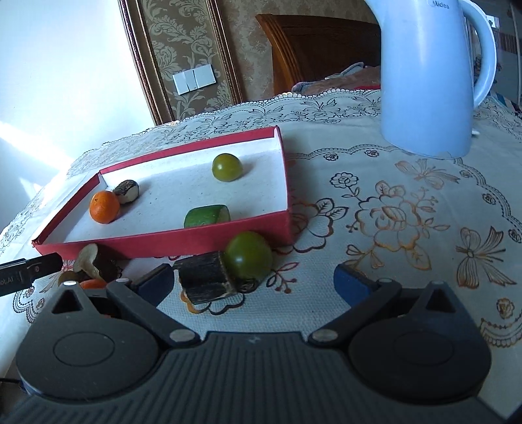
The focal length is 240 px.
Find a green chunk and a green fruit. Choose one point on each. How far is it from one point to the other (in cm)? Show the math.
Green chunk: pixel (212, 214), depth ≈ 18.6 cm
Green fruit: pixel (247, 255), depth ≈ 15.3 cm
Offset in the image plane ≈ 3.7 cm
Depth offset = 18.6 - 15.3 = 3.3 cm
Distance = sqrt(offset in the image plane^2 + depth offset^2) = sqrt(3.7^2 + 3.3^2) = 5.0 cm
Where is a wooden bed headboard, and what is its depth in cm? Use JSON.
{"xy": [310, 47], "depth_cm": 106.5}
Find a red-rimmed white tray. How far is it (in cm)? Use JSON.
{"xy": [176, 181], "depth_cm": 31.8}
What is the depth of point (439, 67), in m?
0.184
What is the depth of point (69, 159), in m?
0.758
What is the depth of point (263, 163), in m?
0.301
